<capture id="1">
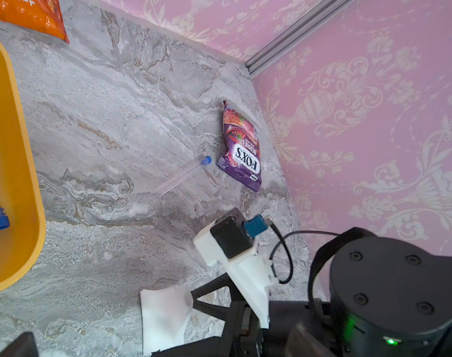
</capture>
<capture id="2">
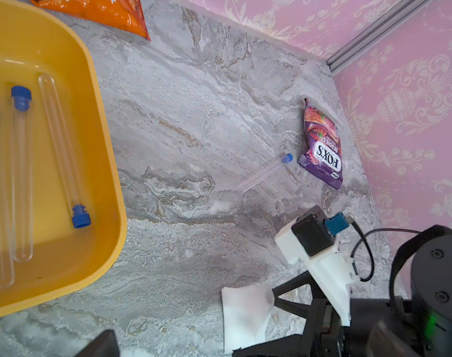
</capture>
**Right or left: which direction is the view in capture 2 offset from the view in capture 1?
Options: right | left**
left

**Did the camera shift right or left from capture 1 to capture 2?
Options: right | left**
left

